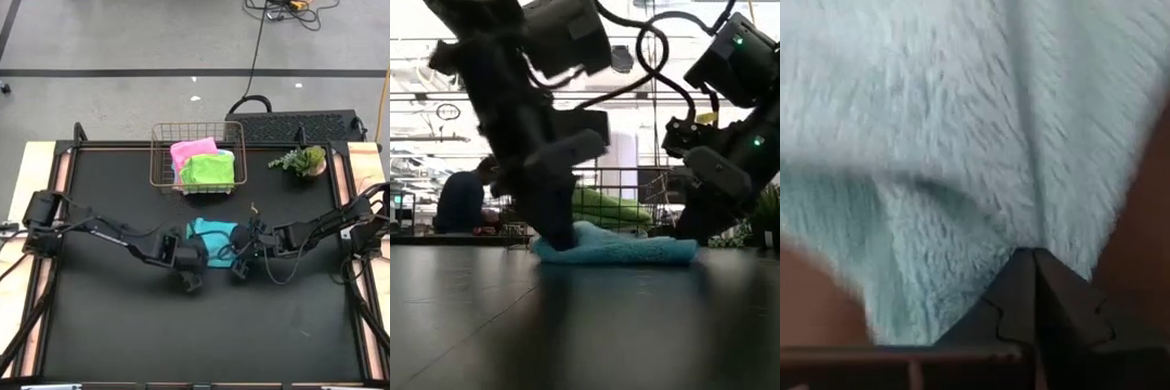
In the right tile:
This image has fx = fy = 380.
The towel at (x=971, y=142) has a depth from the camera of 11cm.
Between the spot at pixel (x=1014, y=275) and the spot at pixel (x=1085, y=189), the one that lies farther from the camera is the spot at pixel (x=1085, y=189).
In this image, the depth of the spot at pixel (x=924, y=268) is roughly 11cm.
Measured in 3D, the distance from the spot at pixel (x=1056, y=11) to the towel at (x=971, y=142) is 4cm.
From where the picture was taken, the spot at pixel (x=1103, y=21) is about 11cm away.
